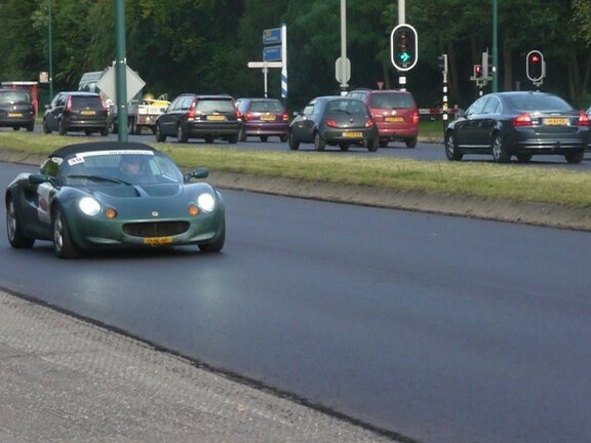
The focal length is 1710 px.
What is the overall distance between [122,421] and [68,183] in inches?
401

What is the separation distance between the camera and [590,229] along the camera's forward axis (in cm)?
2067

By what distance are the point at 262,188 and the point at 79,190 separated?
1236 cm

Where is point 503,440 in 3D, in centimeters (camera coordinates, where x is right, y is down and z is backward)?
(97, 102, -797)

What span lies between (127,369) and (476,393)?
2.24 metres

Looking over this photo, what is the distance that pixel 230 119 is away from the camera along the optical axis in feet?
180

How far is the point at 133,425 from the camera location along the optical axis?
27.4ft

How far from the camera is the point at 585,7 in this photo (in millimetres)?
53905

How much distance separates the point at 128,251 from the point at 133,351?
25.3ft

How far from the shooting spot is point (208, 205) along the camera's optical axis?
58.6ft

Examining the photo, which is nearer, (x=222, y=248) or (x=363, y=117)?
(x=222, y=248)

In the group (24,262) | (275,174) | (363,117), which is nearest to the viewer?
(24,262)

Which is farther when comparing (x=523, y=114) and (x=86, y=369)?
(x=523, y=114)

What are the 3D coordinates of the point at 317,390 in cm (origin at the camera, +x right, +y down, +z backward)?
(12, 94, -953)

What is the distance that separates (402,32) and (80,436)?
38.8 metres

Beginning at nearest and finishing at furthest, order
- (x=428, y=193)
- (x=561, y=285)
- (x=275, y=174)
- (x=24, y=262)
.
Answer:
(x=561, y=285), (x=24, y=262), (x=428, y=193), (x=275, y=174)

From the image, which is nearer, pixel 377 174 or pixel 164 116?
pixel 377 174

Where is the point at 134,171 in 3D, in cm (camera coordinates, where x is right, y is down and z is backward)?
(-175, -54, -1863)

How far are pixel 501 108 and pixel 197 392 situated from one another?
1051 inches

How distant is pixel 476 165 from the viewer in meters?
31.8

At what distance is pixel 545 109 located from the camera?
34888 mm

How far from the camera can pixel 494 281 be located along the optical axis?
1496 cm

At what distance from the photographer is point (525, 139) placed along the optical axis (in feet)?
112
